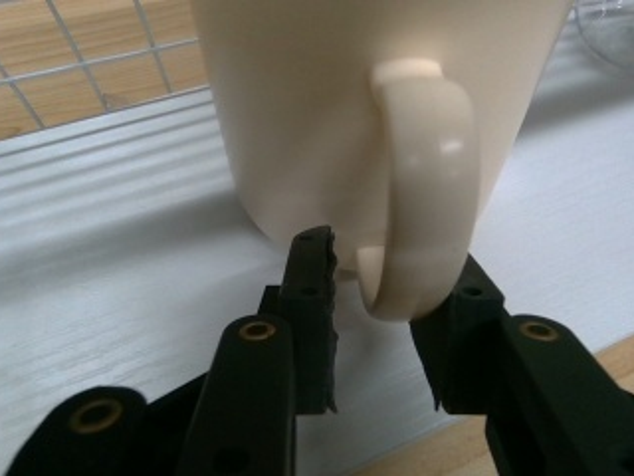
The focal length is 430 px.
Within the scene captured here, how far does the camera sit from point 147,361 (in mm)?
120

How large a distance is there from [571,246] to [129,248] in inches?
5.58

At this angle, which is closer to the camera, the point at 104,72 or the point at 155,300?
the point at 155,300

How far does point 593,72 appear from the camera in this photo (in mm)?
180

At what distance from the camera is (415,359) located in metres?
0.119

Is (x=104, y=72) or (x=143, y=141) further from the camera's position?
(x=104, y=72)

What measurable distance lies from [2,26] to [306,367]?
26.4 cm

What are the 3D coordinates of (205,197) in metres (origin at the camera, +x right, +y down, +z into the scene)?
(-0.038, -0.014, 0.149)

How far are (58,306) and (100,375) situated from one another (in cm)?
2.7

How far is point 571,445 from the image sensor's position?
0.153 ft

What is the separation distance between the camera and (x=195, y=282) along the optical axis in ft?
0.433

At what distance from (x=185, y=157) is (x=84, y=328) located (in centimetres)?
6.7

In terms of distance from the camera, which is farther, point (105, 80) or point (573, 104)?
point (105, 80)

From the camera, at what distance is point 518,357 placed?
2.49 inches

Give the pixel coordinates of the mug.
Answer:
[325,110]

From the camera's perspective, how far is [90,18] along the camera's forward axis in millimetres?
233

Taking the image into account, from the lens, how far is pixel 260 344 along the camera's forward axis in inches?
2.63

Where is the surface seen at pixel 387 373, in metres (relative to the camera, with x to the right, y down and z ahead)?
(0.019, 0.037, 0.117)
